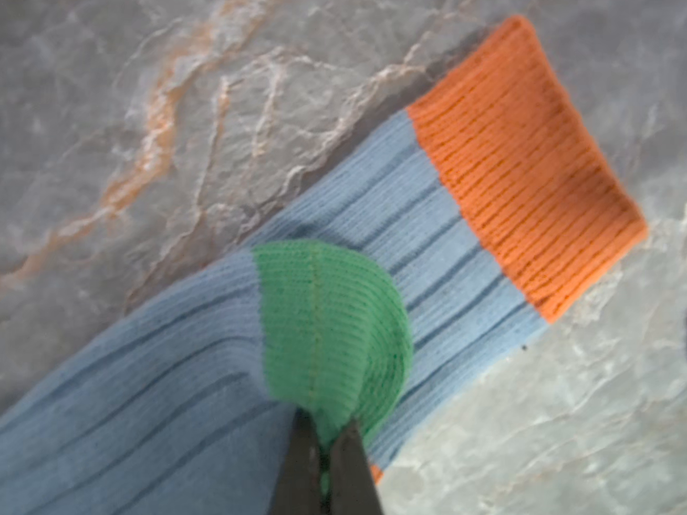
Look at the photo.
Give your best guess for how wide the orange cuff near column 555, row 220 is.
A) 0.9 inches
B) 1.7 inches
B)
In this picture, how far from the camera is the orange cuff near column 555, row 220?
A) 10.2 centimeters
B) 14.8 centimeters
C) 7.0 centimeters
A)
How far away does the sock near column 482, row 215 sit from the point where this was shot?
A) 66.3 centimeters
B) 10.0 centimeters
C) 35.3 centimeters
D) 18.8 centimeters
B)
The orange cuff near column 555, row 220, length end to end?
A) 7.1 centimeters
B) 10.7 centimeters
A)
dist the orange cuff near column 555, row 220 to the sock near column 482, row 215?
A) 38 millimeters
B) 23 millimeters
B)
